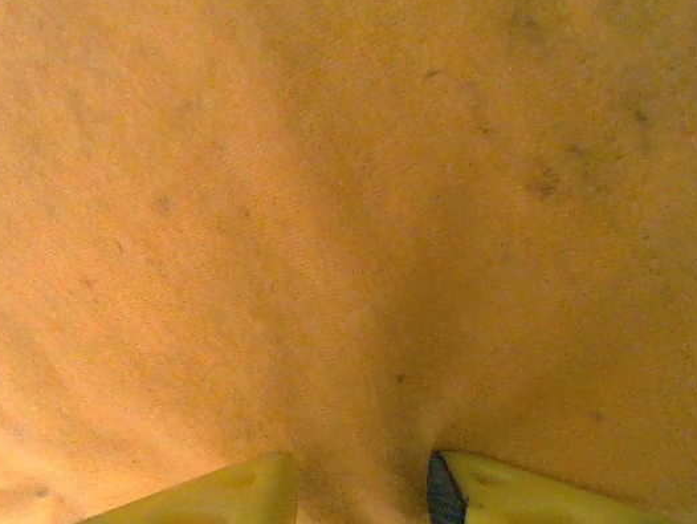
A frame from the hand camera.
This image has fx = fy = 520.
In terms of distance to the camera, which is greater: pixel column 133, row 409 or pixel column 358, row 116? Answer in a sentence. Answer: Between pixel column 133, row 409 and pixel column 358, row 116, the object deeper in the scene is pixel column 133, row 409.
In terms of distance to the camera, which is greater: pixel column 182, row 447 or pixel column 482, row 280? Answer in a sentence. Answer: Between pixel column 182, row 447 and pixel column 482, row 280, the object deeper in the scene is pixel column 182, row 447.
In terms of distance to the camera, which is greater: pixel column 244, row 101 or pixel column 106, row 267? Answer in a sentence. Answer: Between pixel column 244, row 101 and pixel column 106, row 267, the object deeper in the scene is pixel column 106, row 267.
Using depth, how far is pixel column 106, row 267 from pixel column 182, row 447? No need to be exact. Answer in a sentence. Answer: Pixel column 106, row 267 and pixel column 182, row 447 are 4 centimetres apart.
